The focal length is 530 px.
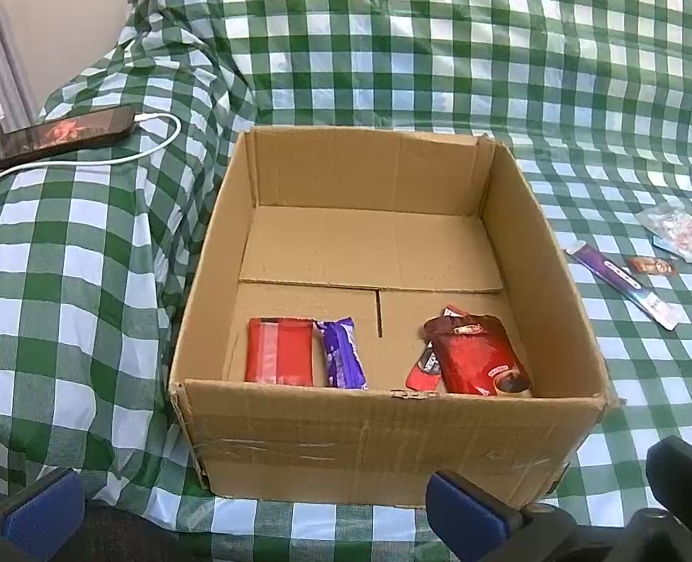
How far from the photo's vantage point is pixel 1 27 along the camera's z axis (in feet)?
2.68

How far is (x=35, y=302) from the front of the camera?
1.045 feet

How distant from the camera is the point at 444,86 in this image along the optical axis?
76.6 cm

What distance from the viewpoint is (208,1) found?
0.69 meters

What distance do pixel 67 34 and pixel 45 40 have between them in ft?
0.18

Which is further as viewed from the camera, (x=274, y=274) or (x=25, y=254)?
(x=274, y=274)

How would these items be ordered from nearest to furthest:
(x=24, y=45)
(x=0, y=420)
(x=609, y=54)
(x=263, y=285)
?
1. (x=0, y=420)
2. (x=263, y=285)
3. (x=609, y=54)
4. (x=24, y=45)

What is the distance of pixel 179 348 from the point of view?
315 millimetres

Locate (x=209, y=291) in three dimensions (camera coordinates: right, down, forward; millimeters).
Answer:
(-104, 7, 394)

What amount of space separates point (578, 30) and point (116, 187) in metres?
0.72

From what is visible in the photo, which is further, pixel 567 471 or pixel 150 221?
pixel 150 221

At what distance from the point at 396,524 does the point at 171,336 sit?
251 mm

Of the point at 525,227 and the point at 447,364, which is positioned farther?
the point at 525,227

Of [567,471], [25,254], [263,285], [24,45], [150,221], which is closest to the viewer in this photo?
[25,254]

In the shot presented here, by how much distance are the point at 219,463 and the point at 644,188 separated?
742 millimetres

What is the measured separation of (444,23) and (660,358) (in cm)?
54.3

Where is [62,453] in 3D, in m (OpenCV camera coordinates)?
(-0.179, 0.108, 0.287)

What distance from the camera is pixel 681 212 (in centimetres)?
68.8

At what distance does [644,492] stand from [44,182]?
593mm

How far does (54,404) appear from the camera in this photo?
28.9 cm

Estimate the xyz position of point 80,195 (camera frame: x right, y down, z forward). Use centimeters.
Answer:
(-22.3, -7.9, 40.8)

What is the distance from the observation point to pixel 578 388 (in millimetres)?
343

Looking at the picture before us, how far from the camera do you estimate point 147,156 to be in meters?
0.49
